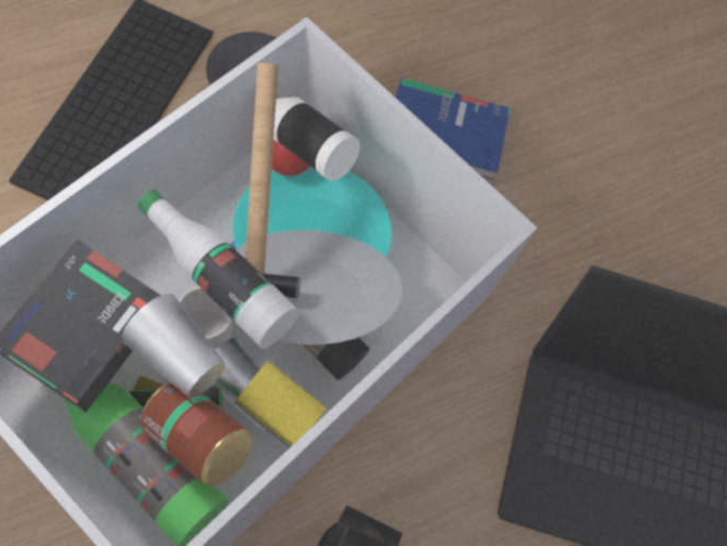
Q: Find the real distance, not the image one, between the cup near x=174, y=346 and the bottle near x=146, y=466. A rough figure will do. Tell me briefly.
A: Roughly 150mm in a straight line.
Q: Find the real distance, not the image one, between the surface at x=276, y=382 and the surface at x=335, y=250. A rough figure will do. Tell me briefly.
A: Roughly 206mm in a straight line.
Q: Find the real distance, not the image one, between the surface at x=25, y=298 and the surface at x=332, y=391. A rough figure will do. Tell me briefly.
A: Roughly 406mm in a straight line.
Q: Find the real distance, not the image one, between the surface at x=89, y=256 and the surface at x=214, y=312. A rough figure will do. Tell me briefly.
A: Roughly 222mm in a straight line.
